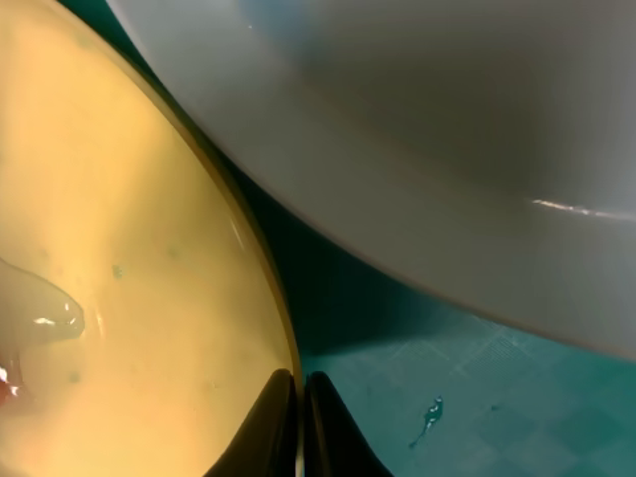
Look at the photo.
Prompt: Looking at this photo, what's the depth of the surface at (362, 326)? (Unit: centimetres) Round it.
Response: Roughly 10 centimetres.

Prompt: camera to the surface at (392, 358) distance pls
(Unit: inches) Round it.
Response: Roughly 4 inches.

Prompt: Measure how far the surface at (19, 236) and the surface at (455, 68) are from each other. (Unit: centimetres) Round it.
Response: Roughly 11 centimetres.

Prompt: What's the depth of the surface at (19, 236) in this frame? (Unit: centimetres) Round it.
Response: Roughly 11 centimetres.

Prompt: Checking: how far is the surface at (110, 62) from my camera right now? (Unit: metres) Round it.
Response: Roughly 0.09 metres.

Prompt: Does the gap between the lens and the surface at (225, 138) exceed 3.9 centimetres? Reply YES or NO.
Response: YES.

